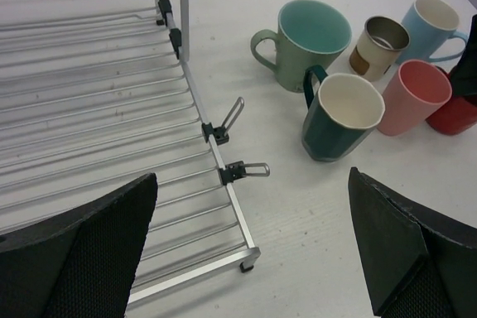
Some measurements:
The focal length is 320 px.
<question>Pushing the light blue cup at (431,21) away from the mug at (313,35): left or right, camera view?</question>
<answer>Right.</answer>
<question>Would the mug at (313,35) have to move rightward in the picture to reach its centre?</question>
<answer>No.</answer>
<question>In pixel coordinates with the origin at the top-left and y increasing downward, which has the larger y value: the pink cup at (407,107) or the mug at (313,35)?</question>
<answer>The pink cup.</answer>
<question>If the photo is cropped starting at the upper edge, would the pink cup at (407,107) be removed before the mug at (313,35)?</question>
<answer>No.</answer>
